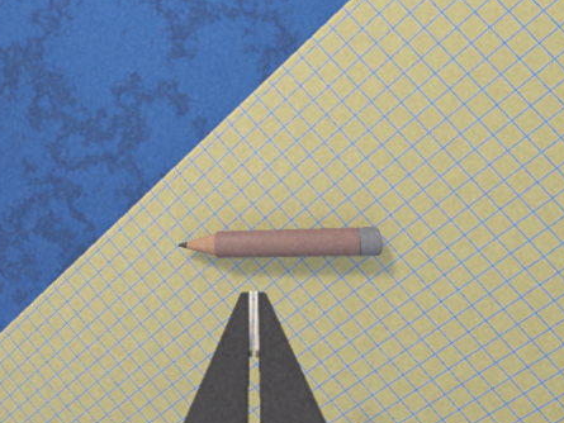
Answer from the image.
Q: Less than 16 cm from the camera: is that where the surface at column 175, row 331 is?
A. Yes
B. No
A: B.
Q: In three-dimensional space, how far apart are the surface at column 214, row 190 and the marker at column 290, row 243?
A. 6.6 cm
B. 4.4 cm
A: A.
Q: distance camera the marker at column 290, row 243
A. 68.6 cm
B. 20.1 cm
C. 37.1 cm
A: B.
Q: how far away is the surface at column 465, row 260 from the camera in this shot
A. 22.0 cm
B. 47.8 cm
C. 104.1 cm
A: A.
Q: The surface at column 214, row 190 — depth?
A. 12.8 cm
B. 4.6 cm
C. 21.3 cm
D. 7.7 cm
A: C.
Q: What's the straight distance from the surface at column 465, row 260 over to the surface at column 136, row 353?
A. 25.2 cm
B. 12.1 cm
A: A.
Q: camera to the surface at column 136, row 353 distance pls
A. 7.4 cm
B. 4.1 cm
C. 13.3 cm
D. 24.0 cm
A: D.
